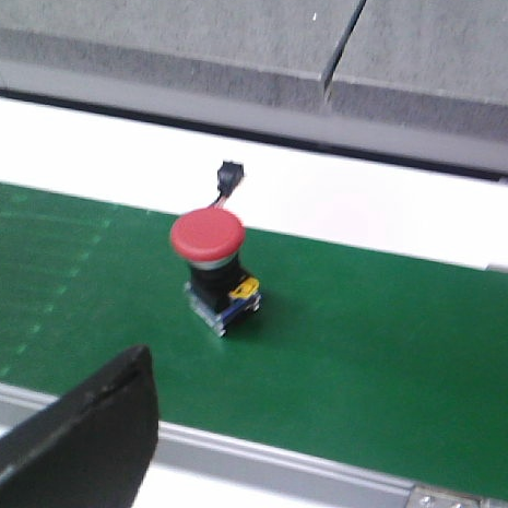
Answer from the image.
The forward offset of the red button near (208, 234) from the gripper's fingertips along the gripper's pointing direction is 0.156 metres.
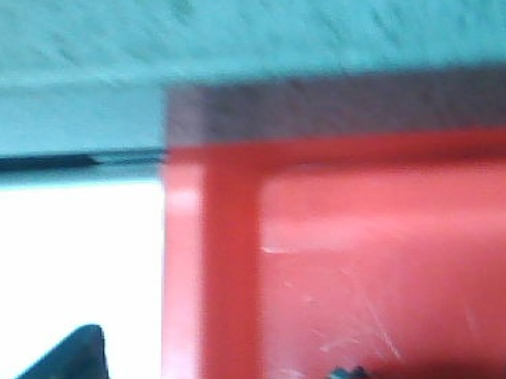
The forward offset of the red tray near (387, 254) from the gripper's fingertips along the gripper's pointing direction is 0.096 metres.
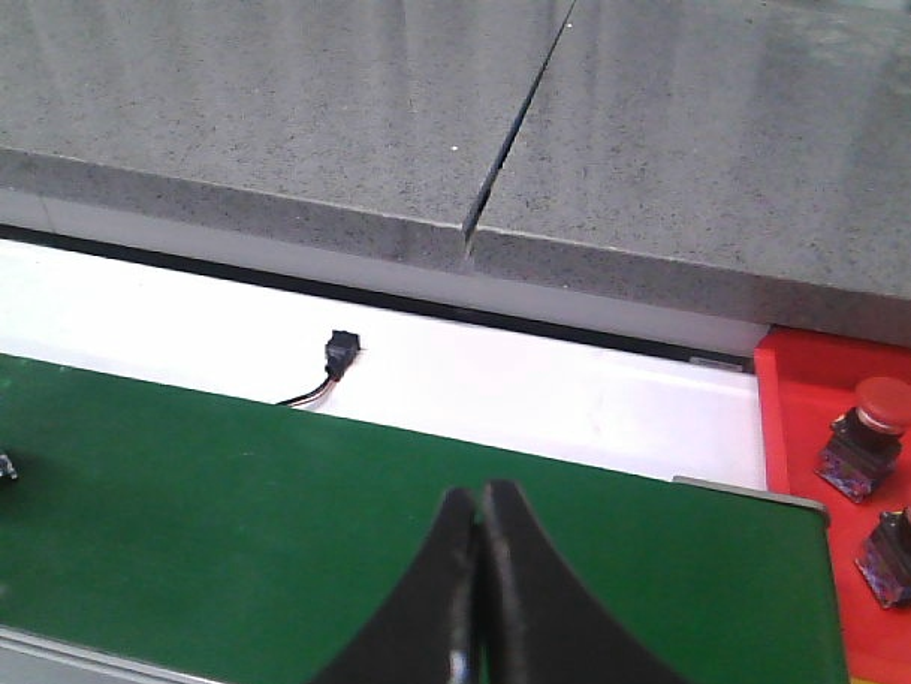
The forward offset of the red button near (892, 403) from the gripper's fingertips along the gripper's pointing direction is 0.287 metres.
